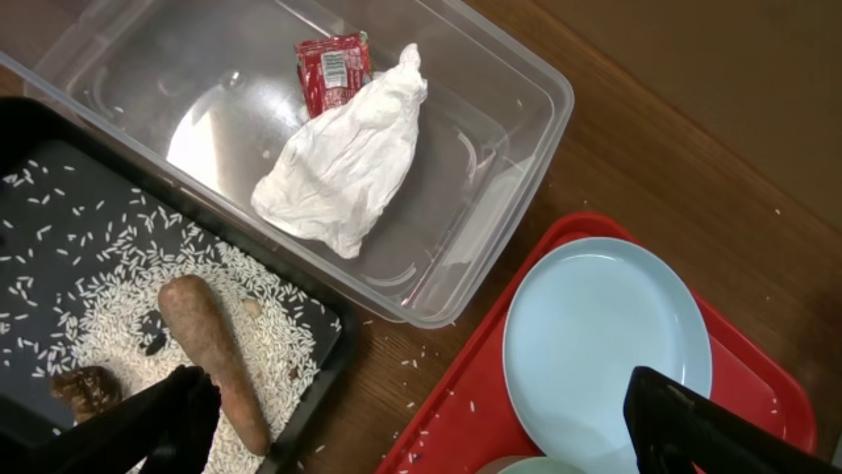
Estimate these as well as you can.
Looking at this frame, how far are the fingertips from the black tray located at [26, 132]? Use centimeters. 34.4 cm
Looking at this frame, how far are the fingertips from the red wrapper located at [333, 73]? Use centimeters. 27.9 cm
Looking at this frame, how far are the fingertips from the brown food stick located at [211, 356]? Use centimeters. 21.8 cm
